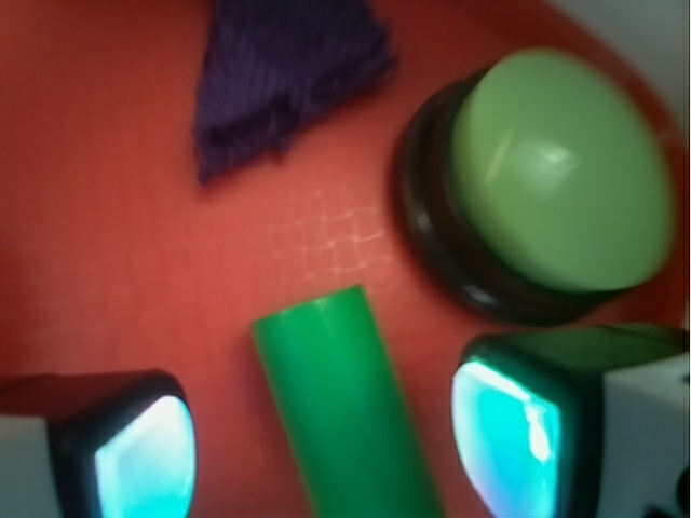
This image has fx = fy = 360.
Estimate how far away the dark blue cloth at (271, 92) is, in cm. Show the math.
True size ≈ 6.2 cm
Endpoints: (197, 92), (367, 92)
Size in pixels = 367 - 197 = 170 px
Depth = focal length * true size / size in pixels = 360 * 6.2 / 170 = 13.1 cm
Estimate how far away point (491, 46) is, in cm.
14.6
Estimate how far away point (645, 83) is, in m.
0.14
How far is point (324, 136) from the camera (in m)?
0.13
